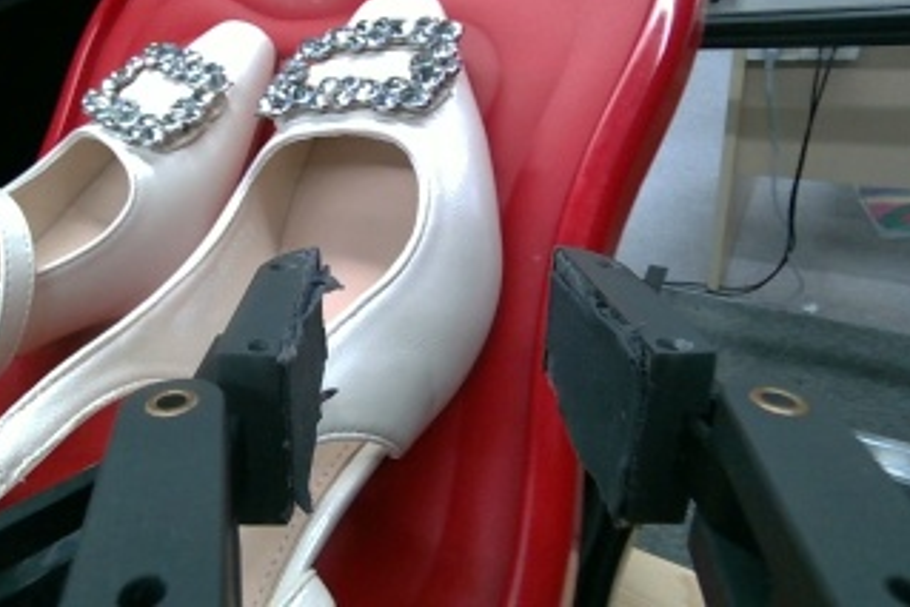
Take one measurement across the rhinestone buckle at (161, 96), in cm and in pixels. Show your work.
Real span ≈ 3.9 cm
Endpoints: (116, 132), (206, 62)
Span in pixels = √((206 - 116)² + (132 - 62)²) = 114 px
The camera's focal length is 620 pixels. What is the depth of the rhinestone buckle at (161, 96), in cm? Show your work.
Distance from the camera = focal length · real span / span in pixels = 620 · 3.9 / 114 = 21.2 cm
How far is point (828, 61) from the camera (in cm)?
111.9
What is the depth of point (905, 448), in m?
1.127
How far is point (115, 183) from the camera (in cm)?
24.0
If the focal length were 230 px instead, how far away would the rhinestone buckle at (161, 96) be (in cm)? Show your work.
Distance from the camera = focal length · real span / span in pixels = 230 · 3.9 / 114 = 7.9 cm
